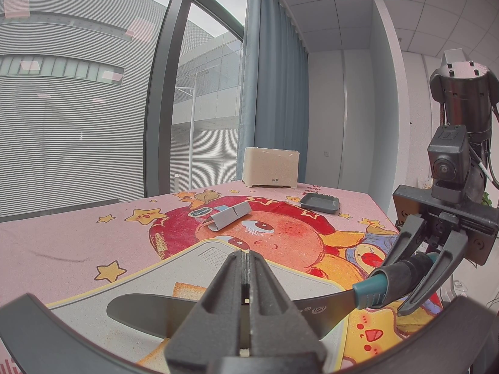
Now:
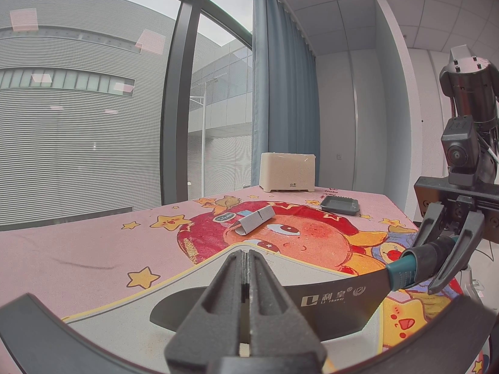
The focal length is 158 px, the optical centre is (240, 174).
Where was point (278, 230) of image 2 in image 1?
[252, 227]
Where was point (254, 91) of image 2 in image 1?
[242, 84]
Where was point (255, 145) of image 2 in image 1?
[241, 139]
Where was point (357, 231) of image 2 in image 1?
[334, 231]
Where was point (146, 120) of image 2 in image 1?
[133, 110]
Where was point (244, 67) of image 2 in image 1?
[237, 59]
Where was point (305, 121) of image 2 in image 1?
[293, 117]
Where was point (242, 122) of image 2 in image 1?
[232, 115]
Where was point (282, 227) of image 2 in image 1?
[257, 224]
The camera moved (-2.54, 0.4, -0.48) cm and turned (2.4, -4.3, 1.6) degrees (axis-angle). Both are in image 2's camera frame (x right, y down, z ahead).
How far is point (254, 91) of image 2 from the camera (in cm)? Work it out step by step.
Match in image 1: (242, 84)
Lens distortion: too large to triangulate
Depth by eye: about 109.7 cm
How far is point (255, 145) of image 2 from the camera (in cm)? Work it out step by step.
Match in image 1: (241, 139)
Lens distortion: small
With the camera's turn undone = (241, 139) rotated by (-2.4, 4.3, -1.6) degrees = (252, 146)
Disparity in x = 252 - 255 = -3 px, too small to triangulate
Depth by eye: about 112.1 cm
